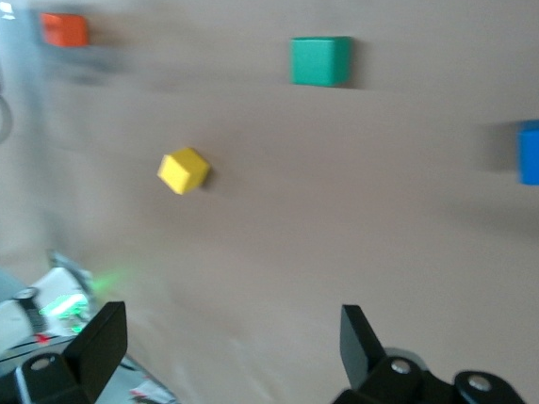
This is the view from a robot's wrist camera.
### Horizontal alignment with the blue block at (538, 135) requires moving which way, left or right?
right

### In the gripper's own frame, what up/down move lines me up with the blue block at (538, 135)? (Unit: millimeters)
80 mm up

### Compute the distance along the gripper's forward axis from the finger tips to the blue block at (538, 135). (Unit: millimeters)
144 mm

